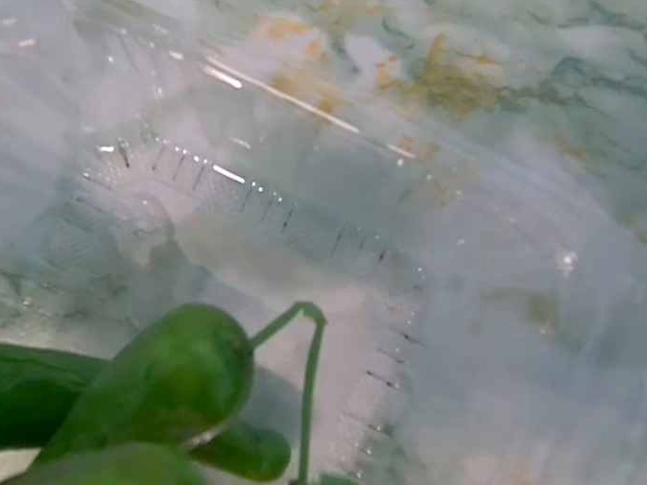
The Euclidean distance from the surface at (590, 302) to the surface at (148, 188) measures 4.7 inches.
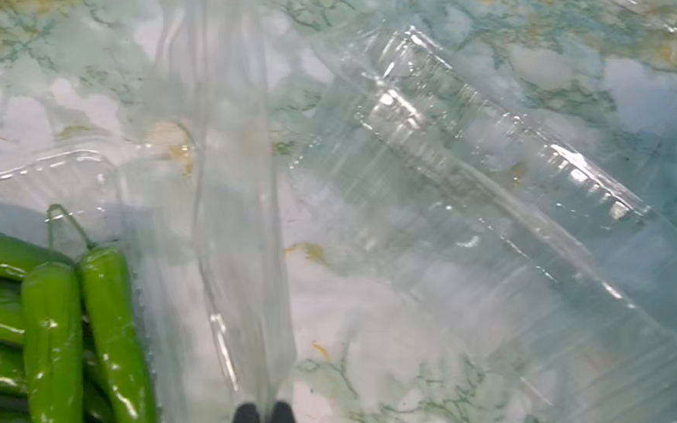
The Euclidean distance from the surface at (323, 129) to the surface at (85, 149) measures 5.0 inches.
